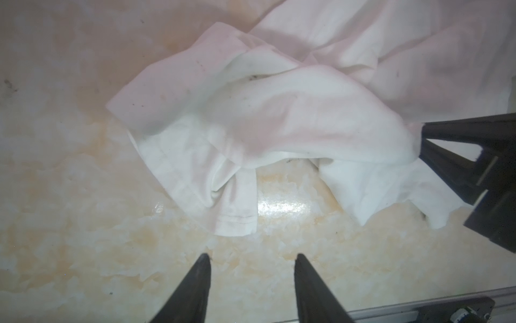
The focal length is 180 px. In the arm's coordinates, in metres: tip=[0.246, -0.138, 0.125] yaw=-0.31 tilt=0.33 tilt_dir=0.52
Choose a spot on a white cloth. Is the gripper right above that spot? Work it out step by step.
White cloth: pixel (287, 90)
Spot straight below the gripper: (228, 190)
Gap right in the image: about 0.049 m
Gap up in the image: about 0.091 m
Image right, in the arm's axes = (cos(yaw), sin(yaw)) = (cos(-0.31), sin(-0.31)) = (0.952, -0.305)
Image up, in the arm's axes = (-sin(yaw), cos(yaw)) = (0.305, 0.952)
Move = gap right * image right + gap up * image up = 0.049 * (0.952, -0.305) + 0.091 * (0.305, 0.952) = (0.074, 0.072) m
New position = tip + move = (0.246, -0.138) + (0.074, 0.072) = (0.320, -0.066) m
Length of the move = sqrt(0.074^2 + 0.072^2) = 0.103 m
Lined up (within 0.02 m)? 0.103 >= 0.02, so no
